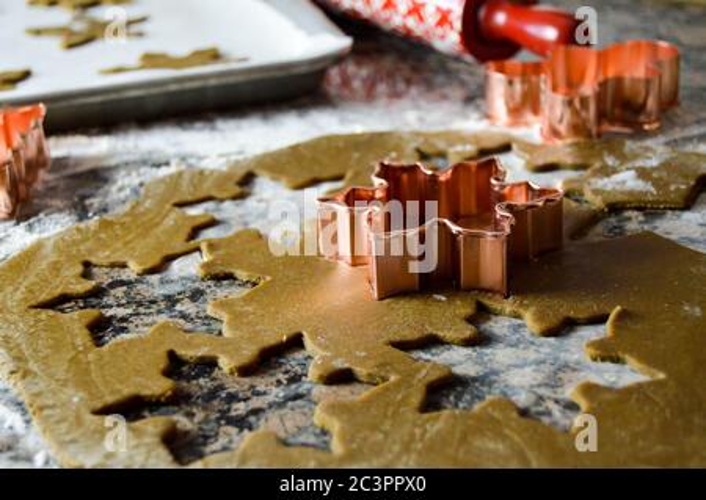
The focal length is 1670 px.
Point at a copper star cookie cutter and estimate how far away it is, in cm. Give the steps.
Location: (454, 224)
Endpoints: (319, 231), (560, 221)
Size in the image = sqrt((560 - 319)**2 + (231 - 221)**2) = 241 px
Physical size ~ 9.6 cm
Depth = focal length * physical size / size in the image = 1670 * 9.6 / 241 = 66.5 cm
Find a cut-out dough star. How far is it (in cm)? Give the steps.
Location: (174, 60)
Endpoints: (101, 71), (243, 58)
Size in the image = sqrt((243 - 101)**2 + (71 - 58)**2) = 143 px
Physical size ~ 7.5 cm
Depth = focal length * physical size / size in the image = 1670 * 7.5 / 143 = 87.6 cm
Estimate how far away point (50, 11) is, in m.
0.978
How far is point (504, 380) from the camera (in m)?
0.596
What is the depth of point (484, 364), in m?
0.605
